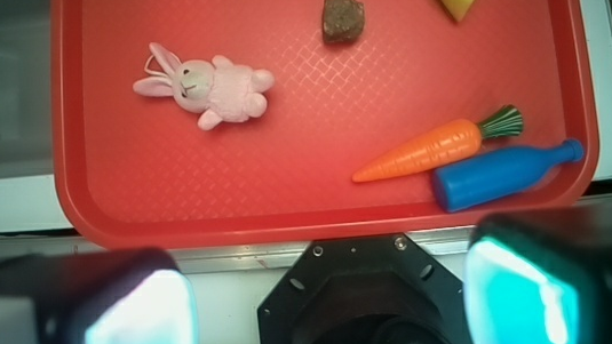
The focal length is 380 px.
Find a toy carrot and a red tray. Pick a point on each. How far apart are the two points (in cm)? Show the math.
Toy carrot: pixel (426, 151), depth ≈ 27.4 cm
Red tray: pixel (307, 224), depth ≈ 27.3 cm
Offset across the image ≈ 10.1 cm
Depth offset = 27.4 - 27.3 = 0.1 cm
Straight-line distance = sqrt(offset across the image^2 + depth offset^2) = sqrt(10.1^2 + 0.1^2) = 10.1 cm
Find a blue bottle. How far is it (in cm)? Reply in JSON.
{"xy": [501, 174], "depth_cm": 26.2}
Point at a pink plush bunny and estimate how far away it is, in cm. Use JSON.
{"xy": [209, 85], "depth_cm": 27.3}
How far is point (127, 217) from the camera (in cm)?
28.5
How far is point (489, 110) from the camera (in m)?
0.292
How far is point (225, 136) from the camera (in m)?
0.290
